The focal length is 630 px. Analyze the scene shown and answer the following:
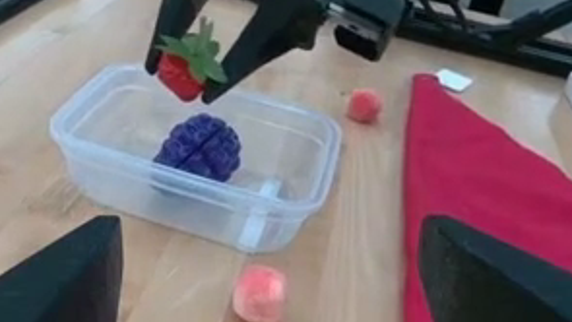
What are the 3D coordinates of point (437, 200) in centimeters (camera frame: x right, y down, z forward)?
(10.8, 2.8, 47.0)

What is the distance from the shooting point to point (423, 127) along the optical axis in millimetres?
560

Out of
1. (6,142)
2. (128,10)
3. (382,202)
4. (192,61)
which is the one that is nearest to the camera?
(192,61)

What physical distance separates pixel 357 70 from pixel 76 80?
28.2 cm

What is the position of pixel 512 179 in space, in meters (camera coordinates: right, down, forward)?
(0.177, 0.014, 0.516)

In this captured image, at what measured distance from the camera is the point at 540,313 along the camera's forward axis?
77 millimetres

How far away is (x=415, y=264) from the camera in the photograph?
400mm

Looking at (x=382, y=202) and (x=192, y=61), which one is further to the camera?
(x=382, y=202)

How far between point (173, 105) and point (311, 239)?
15.4 cm

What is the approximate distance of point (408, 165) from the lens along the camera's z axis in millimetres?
502

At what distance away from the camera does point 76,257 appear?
0.09m

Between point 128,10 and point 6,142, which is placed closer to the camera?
point 6,142

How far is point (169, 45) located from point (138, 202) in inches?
4.15

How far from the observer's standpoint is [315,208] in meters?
0.35

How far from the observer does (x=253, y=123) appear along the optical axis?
0.47 m

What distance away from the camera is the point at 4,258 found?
0.34m

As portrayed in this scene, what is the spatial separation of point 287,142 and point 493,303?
0.38 meters

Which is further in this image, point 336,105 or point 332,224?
point 336,105

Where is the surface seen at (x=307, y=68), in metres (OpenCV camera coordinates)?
(0.019, -0.092, 0.629)

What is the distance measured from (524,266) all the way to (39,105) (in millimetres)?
448

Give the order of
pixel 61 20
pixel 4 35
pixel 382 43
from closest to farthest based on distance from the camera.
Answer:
pixel 382 43 < pixel 4 35 < pixel 61 20

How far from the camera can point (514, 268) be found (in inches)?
3.38

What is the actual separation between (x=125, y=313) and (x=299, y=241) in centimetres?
12.5
